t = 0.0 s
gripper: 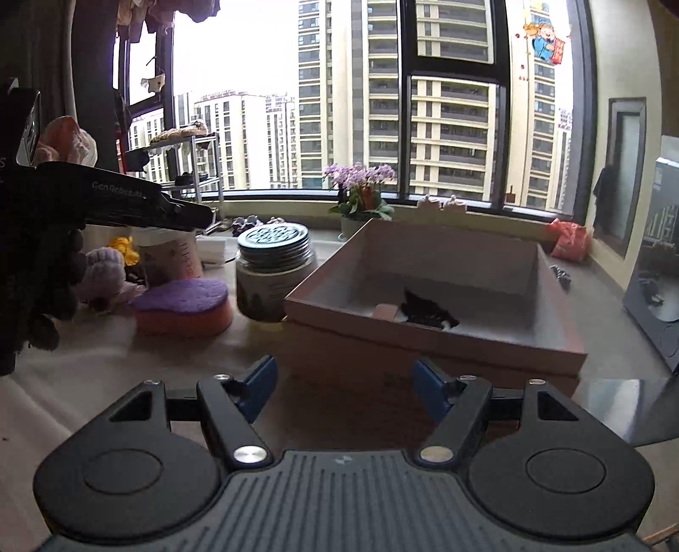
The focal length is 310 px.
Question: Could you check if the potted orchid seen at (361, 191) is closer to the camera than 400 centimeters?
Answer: yes

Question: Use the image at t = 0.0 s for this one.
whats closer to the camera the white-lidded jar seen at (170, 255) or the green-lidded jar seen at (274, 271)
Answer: the green-lidded jar

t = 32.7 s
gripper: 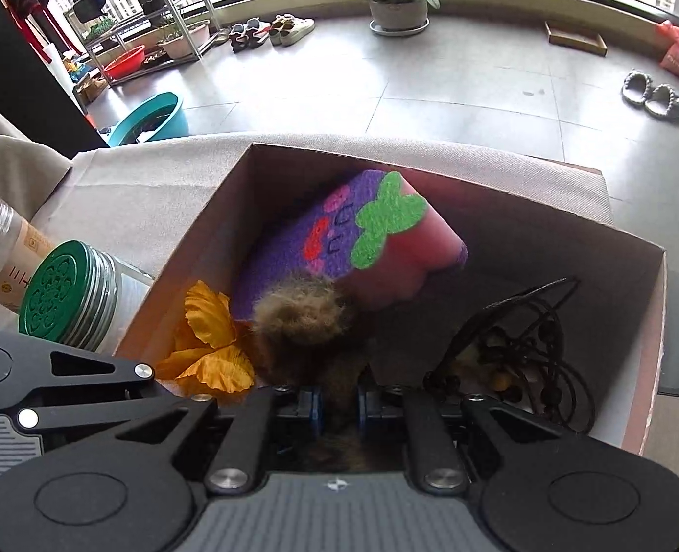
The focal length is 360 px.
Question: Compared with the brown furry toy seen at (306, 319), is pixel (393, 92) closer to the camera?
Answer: no

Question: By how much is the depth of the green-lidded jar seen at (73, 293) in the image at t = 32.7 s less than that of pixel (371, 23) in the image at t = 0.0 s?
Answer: 147.1 centimeters

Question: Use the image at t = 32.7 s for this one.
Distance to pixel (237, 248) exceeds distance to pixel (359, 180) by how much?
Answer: 3.7 centimeters

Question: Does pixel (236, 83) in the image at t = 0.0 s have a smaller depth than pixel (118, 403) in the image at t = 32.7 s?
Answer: no

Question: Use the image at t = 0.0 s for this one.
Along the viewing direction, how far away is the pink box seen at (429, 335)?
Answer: 16.5 centimeters

